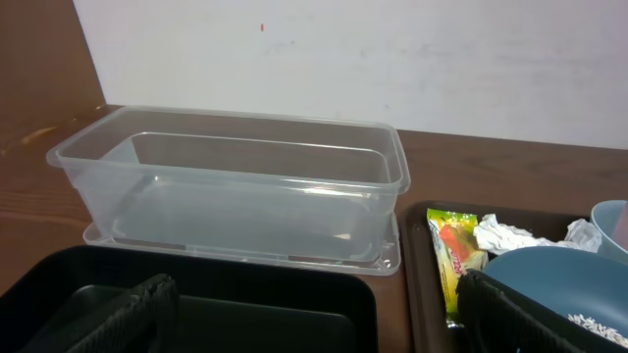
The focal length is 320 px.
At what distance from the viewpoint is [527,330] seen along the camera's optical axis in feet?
0.217

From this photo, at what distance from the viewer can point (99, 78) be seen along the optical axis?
0.633 m

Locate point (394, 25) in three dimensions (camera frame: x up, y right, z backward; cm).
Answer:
(24.8, 12.8, -51.7)

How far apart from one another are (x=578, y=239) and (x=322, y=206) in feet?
0.830

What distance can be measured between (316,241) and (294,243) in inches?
0.85

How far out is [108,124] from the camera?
345 millimetres

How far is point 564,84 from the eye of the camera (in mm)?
527

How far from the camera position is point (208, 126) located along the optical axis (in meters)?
0.372

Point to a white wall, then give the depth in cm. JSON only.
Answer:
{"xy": [342, 49], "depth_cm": 54.7}

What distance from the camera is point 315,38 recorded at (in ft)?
1.784

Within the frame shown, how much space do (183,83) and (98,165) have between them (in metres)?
0.394

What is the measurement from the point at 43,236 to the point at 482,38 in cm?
65.3

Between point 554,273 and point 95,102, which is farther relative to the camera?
point 95,102

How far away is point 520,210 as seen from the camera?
1.242ft

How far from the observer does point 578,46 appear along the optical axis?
0.498m

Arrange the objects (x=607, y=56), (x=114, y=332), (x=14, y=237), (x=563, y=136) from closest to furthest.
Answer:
(x=114, y=332)
(x=14, y=237)
(x=607, y=56)
(x=563, y=136)

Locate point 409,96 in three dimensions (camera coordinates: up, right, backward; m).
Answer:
(0.145, 0.167, -0.572)

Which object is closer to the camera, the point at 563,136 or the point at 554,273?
the point at 554,273
